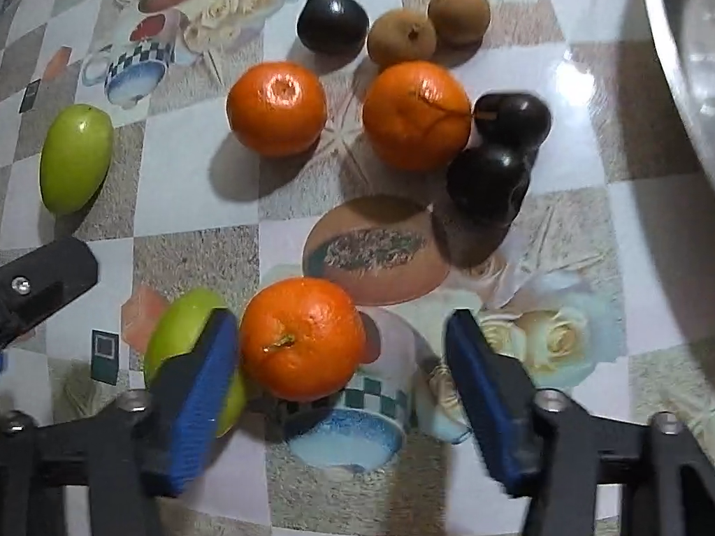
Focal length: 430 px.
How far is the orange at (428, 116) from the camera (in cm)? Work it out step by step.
True size ≈ 3.7 cm
Opposite edges: (363, 116), (470, 116)
Apparent size = 470 - 363 = 107 px
Depth = focal length · true size / apparent size = 430 · 3.7 / 107 = 14.9 cm
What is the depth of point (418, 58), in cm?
15.8
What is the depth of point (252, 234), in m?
0.176
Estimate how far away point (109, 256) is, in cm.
19.8
